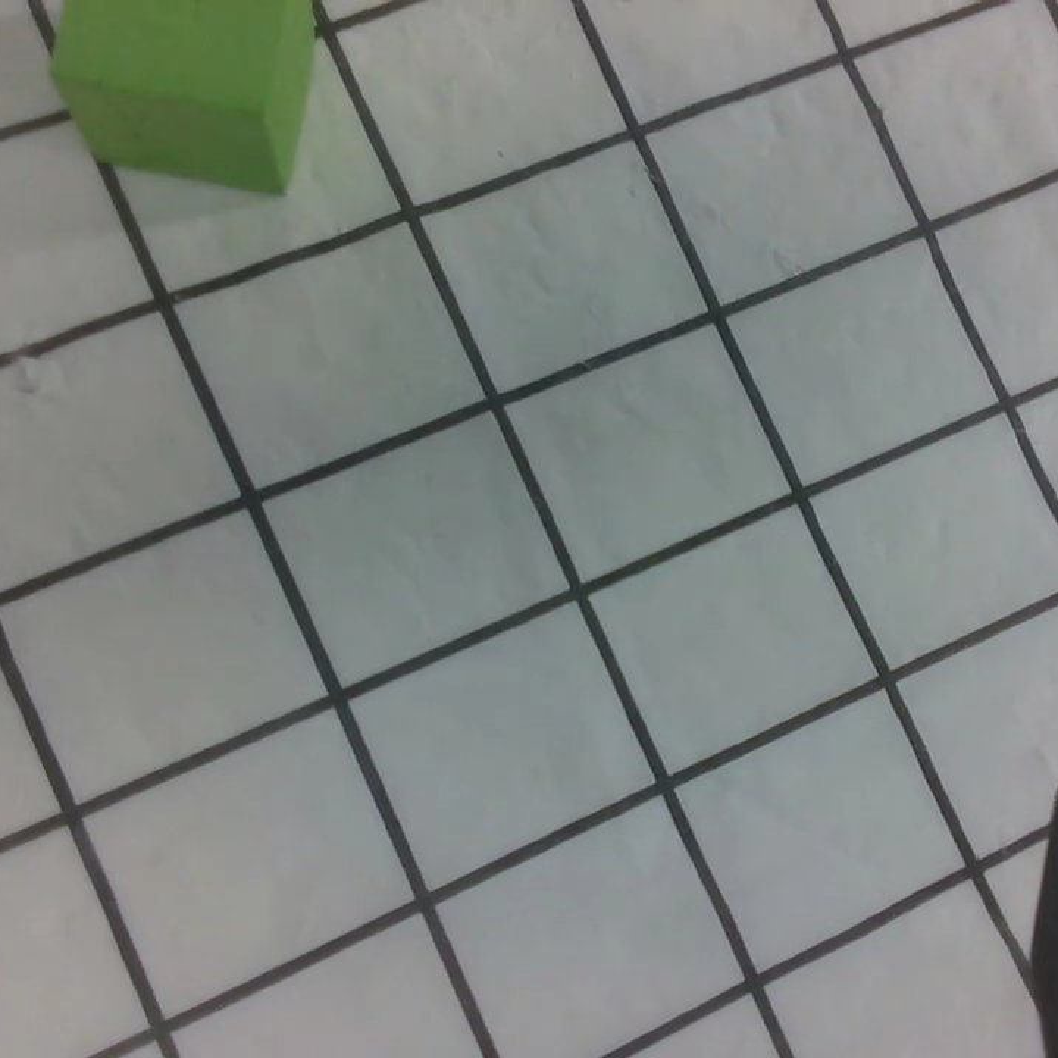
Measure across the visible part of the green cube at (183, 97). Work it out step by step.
Real size ≈ 4.1 cm
Opposite edges: (60, 97), (307, 97)
Apparent size = 307 - 60 = 247 px
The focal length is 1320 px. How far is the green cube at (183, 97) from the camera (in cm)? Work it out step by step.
Depth = focal length × real size / apparent size = 1320 × 4.1 / 247 = 21.9 cm
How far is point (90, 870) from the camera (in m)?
0.223
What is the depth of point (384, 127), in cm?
24.9
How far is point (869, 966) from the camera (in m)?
0.241
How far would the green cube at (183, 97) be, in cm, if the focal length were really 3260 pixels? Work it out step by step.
Depth = focal length × real size / apparent size = 3260 × 4.1 / 247 = 54.1 cm
